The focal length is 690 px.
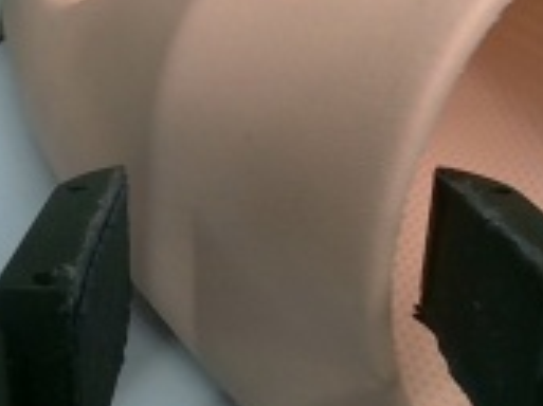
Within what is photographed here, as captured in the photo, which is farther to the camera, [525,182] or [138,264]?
[525,182]

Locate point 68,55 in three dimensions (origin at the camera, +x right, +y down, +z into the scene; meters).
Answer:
(-0.039, -0.029, 0.129)

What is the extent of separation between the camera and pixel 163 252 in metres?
0.110

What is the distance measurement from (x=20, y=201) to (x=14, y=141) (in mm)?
17

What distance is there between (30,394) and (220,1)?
0.056 meters

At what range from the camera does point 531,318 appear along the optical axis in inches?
3.01

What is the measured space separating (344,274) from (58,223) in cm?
3.5

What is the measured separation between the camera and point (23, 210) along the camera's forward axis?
0.511 ft

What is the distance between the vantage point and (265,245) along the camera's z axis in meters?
0.091

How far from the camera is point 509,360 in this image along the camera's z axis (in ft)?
0.264

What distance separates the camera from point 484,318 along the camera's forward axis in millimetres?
86

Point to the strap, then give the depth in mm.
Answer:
(293, 33), 88 mm

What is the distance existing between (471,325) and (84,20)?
0.087m

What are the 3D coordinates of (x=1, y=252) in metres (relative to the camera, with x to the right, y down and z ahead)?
(-0.061, 0.011, 0.150)

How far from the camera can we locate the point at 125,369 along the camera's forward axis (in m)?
0.142

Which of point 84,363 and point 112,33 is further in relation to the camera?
point 112,33

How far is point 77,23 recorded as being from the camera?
128 mm

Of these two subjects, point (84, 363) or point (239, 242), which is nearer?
point (84, 363)
